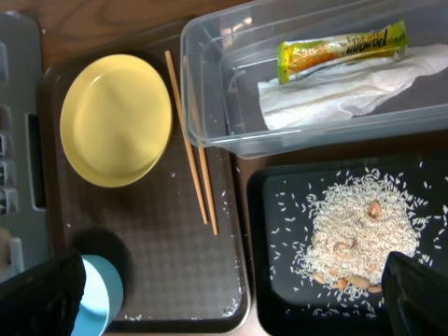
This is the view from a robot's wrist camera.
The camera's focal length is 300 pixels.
What is the depth gap between the gripper fingertips and the brown tray at column 133, row 224, along the approach direction only? Answer in millimeters. Digits only.
280

how to center the jaws on the light blue bowl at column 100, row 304? left or right, up or down, how much
Answer in millimeters. Digits only. Use signs: + is left and up.
(187, -289)

How far ahead of the fingertips, along the gripper's axis, is the green-and-yellow wrapper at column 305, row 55? Answer in millimeters. Digits only.
281

what's the forward distance to the plate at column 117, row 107 from the fingertips along the approach axis
Answer in millimeters. Digits only.
361

Depth reading at the light blue bowl? Answer in millimeters. Digits only.
432

How far do the fingertips need to slide left or right to match up with the brown tray at column 133, row 224? Answer in millimeters. Digits only. Count left as positive.
136

Is the green-and-yellow wrapper located on the left relative to the gripper in this image? Reply YES or NO.
NO.

